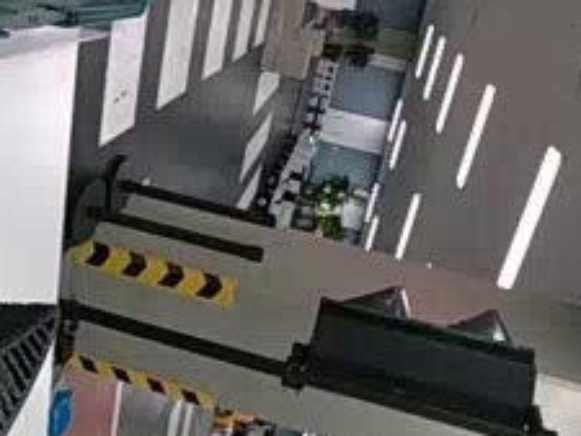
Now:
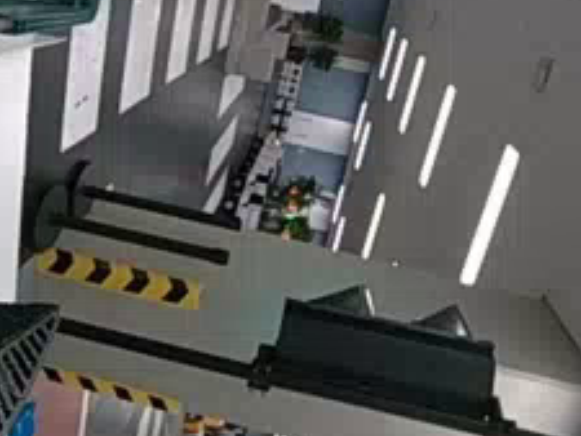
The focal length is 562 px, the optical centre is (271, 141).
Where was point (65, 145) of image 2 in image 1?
[104, 139]
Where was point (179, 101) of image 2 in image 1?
[215, 98]
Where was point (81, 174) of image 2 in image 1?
[118, 168]
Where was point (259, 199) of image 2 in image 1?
[292, 197]
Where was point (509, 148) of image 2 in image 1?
[552, 149]
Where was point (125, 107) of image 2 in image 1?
[162, 102]
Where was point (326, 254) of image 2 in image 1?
[360, 253]
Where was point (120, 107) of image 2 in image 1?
[157, 102]
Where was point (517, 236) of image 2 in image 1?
[558, 240]
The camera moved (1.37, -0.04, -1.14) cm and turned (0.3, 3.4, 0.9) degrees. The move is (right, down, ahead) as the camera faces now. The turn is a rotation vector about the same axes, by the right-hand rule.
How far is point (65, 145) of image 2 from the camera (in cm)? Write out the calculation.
Same point in image 1: (104, 139)
Lens distortion: small
Corrected for the turn = (104, 139) rotated by (-0.3, -3.4, -0.9) degrees = (67, 145)
Shift in x = 67 - 65 = 2 px, too small to triangulate
Depth by eye: about 272.6 cm
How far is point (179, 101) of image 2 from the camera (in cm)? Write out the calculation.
Same point in image 1: (215, 98)
Lens distortion: small
Corrected for the turn = (215, 98) rotated by (-0.3, -3.4, -0.9) degrees = (180, 102)
Shift in x = 180 - 179 = 1 px, too small to triangulate
Depth by eye: about 485.6 cm
